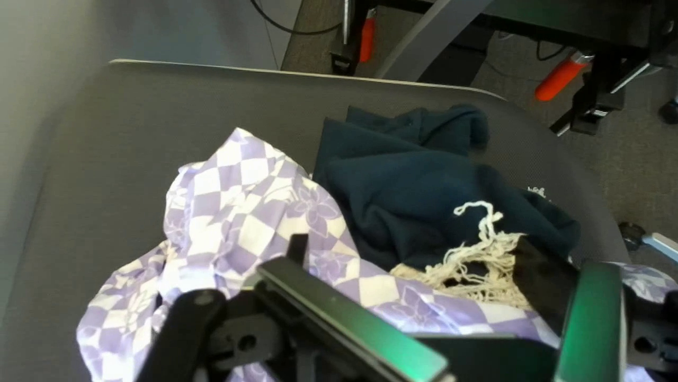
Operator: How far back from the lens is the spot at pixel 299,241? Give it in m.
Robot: Approx. 0.148 m
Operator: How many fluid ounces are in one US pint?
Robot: There are 16 US fluid ounces in one US pint.
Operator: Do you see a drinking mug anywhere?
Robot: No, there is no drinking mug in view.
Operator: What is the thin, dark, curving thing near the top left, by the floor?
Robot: A black cable.
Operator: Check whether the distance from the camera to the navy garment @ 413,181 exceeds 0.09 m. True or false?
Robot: True
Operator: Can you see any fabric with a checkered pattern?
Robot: Yes, there is a purple and white checkered fabric in view.
